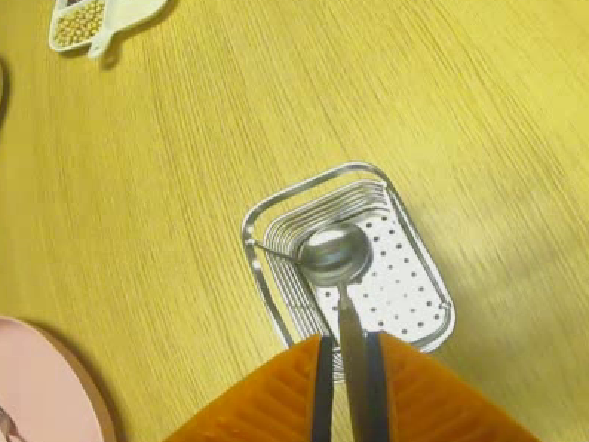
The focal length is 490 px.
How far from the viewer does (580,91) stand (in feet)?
0.945

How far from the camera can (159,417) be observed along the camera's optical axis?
314 mm

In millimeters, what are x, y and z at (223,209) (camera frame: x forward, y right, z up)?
(350, -52, 8)

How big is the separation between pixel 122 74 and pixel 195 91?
95 millimetres

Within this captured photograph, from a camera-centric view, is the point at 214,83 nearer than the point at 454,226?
No

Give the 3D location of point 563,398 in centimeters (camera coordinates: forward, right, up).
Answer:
(23.5, 14.8, -12.5)

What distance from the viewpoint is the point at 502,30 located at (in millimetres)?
324

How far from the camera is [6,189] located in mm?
436

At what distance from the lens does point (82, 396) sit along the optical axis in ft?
1.081

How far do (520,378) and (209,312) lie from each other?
203 millimetres

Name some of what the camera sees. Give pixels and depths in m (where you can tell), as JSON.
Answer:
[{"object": "wire cutlery holder", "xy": [402, 284]}, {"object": "fork", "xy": [12, 438], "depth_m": 0.343}, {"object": "pink plate", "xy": [21, 377], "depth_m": 0.355}, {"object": "spoon", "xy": [336, 255], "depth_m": 0.297}]

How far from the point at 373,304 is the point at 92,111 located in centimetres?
32.7

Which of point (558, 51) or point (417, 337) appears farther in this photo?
point (558, 51)

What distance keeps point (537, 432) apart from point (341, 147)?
25.2 centimetres

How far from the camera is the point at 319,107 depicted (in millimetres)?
352

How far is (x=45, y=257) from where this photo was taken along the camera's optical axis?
1.288 ft

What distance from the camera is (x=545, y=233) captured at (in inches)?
10.58

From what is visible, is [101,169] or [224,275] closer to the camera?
[224,275]
